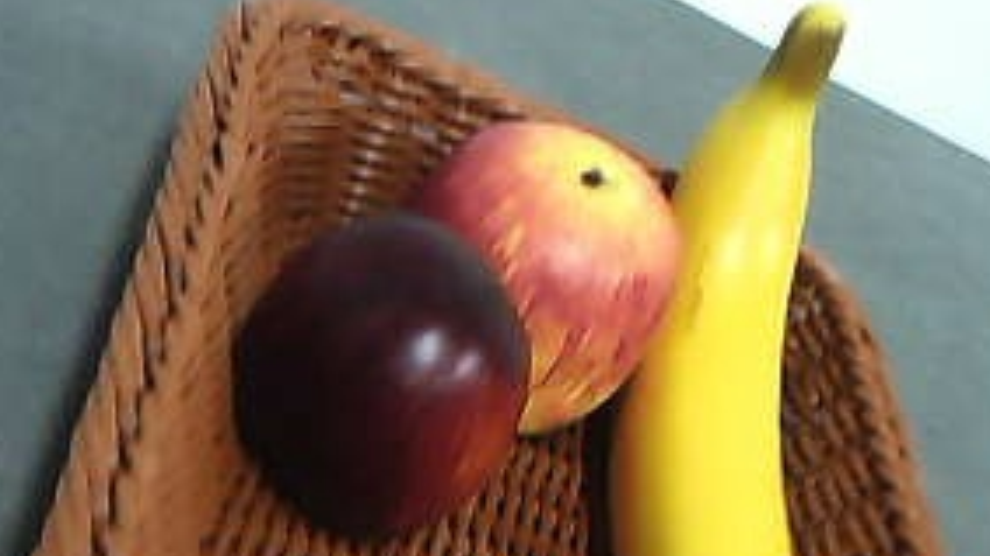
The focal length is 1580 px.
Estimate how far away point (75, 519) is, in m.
0.25
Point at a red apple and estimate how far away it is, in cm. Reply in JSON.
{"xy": [568, 218], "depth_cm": 37.2}
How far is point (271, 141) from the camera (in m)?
0.40
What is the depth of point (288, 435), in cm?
33.4
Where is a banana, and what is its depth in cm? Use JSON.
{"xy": [697, 508], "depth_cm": 35.7}
